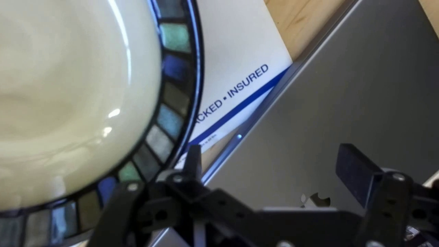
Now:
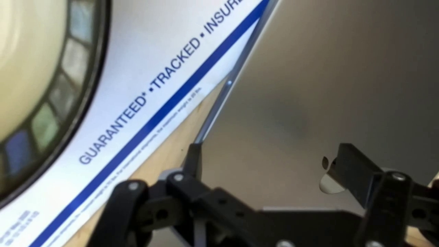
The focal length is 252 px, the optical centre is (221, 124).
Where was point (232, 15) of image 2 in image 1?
[250, 85]
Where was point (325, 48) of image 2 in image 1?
[318, 115]
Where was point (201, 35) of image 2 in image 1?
[224, 98]
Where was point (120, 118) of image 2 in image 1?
hidden
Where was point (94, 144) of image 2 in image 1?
hidden
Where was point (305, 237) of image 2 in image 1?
on the gripper
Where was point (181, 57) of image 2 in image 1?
[206, 112]
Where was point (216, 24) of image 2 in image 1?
[237, 91]
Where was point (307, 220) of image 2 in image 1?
on the gripper
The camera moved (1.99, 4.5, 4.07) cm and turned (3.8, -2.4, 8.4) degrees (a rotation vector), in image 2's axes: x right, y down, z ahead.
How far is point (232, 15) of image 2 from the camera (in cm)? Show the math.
In image 1: (250, 85)
Lens distortion: small
With the camera's turn undone = (250, 85) rotated by (-3.8, 2.4, -8.4) degrees = (256, 97)
Shift in y = 97 - 15 = 82 px
Pixels from centre = 97 - 124 = -27 px
Depth = (focal length * move down - pixels from centre * move ahead) / shift = (252 * 4.5 - (-27) * 4.07) / 82 = (1134 - (-109.89)) / 82 = 1243.89 / 82 = 15.2 cm
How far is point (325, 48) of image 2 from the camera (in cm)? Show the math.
In image 1: (318, 115)
Lens distortion: small
With the camera's turn undone = (318, 115) rotated by (-3.8, 2.4, -8.4) degrees = (329, 117)
Shift in y = 117 - 48 = 69 px
Pixels from centre = 117 - 124 = -7 px
Depth = (focal length * move down - pixels from centre * move ahead) / shift = (252 * 4.5 - (-7) * 4.07) / 69 = (1134 - (-28.49)) / 69 = 1162.49 / 69 = 16.8 cm
